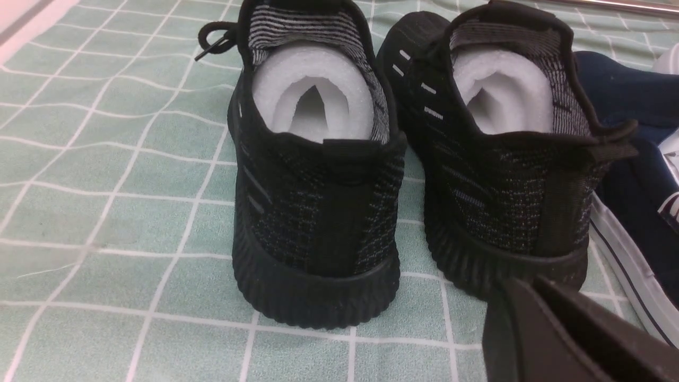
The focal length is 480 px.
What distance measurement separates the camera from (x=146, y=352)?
0.711 feet

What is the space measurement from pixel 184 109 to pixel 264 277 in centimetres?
17.8

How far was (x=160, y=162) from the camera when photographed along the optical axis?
30.7cm

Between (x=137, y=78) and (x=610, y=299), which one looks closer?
(x=610, y=299)

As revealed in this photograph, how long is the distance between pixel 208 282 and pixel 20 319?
0.275 feet

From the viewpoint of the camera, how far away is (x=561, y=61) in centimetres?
25.8

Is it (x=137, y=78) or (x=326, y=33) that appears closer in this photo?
(x=326, y=33)

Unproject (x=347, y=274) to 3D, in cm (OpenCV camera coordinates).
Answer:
(0.2, 3.4, 21.0)

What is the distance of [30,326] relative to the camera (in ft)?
0.716

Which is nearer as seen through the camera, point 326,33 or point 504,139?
point 504,139

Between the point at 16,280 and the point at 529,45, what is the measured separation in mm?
289

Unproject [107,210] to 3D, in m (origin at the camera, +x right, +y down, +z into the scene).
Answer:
(-0.133, 0.008, 0.275)

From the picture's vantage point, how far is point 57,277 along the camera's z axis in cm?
23.9

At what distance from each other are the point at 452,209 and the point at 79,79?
0.299 metres

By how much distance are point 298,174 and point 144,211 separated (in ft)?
0.439

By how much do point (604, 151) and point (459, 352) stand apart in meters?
0.112

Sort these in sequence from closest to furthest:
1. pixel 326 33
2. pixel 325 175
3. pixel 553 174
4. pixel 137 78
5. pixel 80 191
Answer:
pixel 325 175 → pixel 553 174 → pixel 326 33 → pixel 80 191 → pixel 137 78

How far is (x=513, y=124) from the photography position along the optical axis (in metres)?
0.295

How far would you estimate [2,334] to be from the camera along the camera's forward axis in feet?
0.702

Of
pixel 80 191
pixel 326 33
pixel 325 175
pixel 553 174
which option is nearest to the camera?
pixel 325 175

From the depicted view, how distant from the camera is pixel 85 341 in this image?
0.710 ft

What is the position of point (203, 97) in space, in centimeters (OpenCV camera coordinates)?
(-10.3, -7.4, 35.8)

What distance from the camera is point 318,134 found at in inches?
11.04
